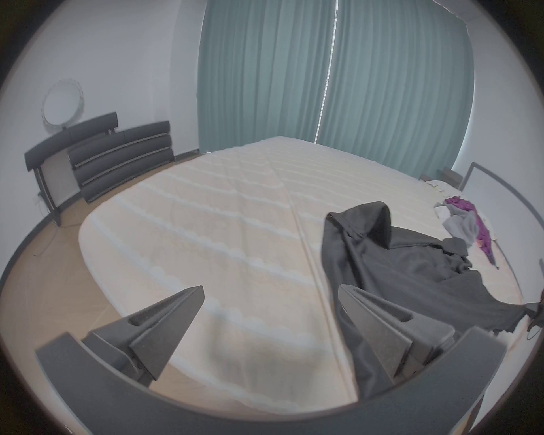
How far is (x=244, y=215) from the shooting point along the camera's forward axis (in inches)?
10.70

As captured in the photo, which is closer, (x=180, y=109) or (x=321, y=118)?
(x=321, y=118)

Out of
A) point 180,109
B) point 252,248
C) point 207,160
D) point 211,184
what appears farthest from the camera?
point 180,109

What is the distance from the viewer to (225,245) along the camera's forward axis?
8.26 inches

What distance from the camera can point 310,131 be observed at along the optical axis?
1.389 metres

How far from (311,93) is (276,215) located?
156.4 cm

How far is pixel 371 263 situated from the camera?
0.696 feet

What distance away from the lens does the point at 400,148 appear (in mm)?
1125

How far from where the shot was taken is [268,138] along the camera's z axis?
158.9 cm

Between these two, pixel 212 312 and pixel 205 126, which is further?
pixel 205 126

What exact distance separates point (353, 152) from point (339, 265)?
1.582 metres

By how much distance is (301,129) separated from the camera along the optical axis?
1.414m

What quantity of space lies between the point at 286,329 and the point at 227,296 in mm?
76

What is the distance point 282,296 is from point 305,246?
0.293 feet

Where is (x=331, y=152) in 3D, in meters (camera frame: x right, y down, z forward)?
(0.443, -0.478, 0.976)

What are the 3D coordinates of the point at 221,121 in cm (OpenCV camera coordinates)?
(-64.8, -125.1, 165.2)

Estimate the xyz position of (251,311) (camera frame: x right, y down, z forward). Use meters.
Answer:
(-0.022, 0.104, 0.145)

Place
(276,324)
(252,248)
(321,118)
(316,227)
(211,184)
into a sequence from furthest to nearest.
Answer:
(321,118) → (211,184) → (316,227) → (252,248) → (276,324)

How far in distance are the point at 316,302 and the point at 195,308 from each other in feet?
0.455

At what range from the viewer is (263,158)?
0.570 metres

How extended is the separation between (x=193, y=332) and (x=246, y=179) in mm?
360

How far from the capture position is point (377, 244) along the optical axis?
249 mm

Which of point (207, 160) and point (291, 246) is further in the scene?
point (207, 160)
